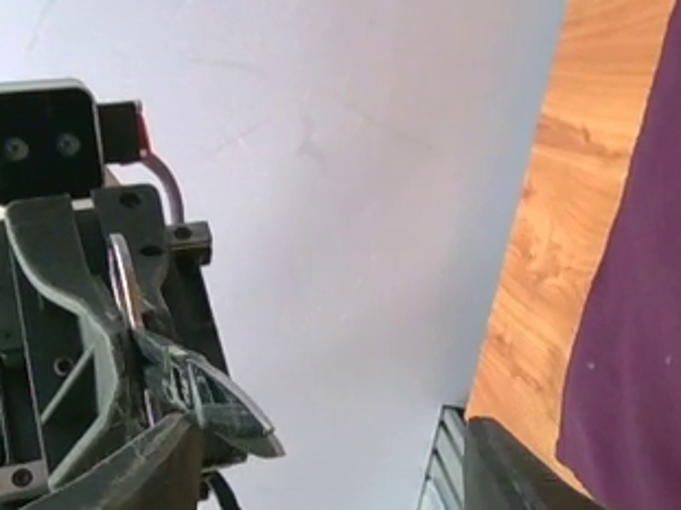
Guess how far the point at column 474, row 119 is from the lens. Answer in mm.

750

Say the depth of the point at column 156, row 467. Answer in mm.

116

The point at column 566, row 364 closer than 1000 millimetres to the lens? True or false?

True.

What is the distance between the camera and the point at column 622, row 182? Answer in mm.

516

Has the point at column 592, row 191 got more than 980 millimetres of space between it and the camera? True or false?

False.

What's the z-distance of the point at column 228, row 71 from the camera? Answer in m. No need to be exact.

0.73

